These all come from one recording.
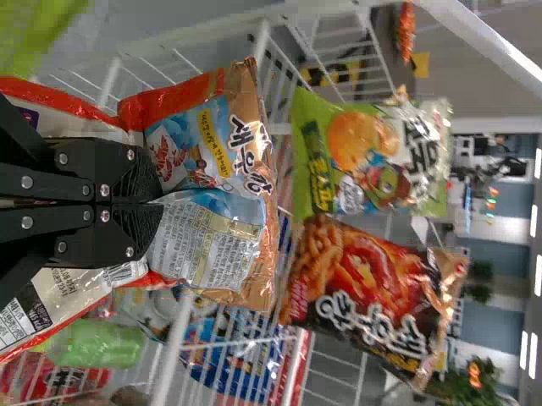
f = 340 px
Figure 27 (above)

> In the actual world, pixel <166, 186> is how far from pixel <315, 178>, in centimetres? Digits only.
24.8
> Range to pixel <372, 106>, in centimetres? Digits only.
41.4
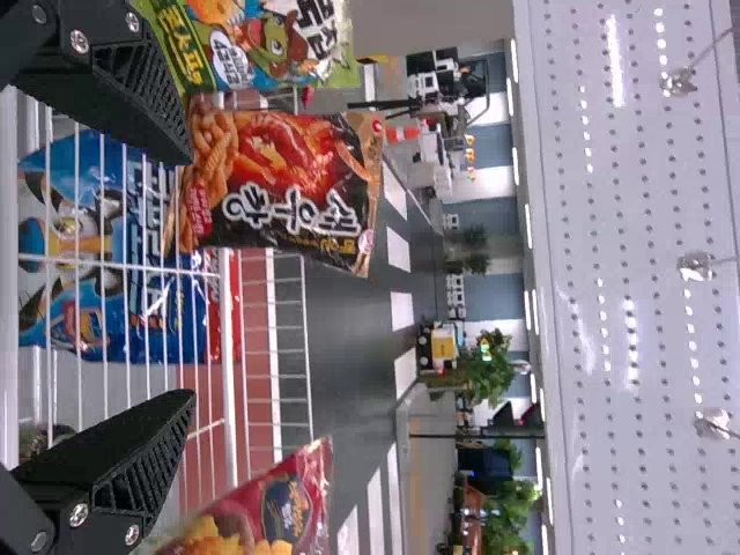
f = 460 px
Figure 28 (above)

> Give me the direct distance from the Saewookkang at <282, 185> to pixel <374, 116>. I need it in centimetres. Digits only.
12.1
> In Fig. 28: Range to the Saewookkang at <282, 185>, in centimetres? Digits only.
44.0
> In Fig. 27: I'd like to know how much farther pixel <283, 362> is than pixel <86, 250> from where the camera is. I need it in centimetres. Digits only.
35.2
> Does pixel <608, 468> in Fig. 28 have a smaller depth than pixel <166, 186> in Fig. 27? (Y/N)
N
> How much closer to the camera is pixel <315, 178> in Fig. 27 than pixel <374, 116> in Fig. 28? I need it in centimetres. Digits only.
6.3
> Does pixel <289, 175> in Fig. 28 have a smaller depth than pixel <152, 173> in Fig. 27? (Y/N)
N
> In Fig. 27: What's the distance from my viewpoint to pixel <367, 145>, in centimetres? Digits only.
41.0
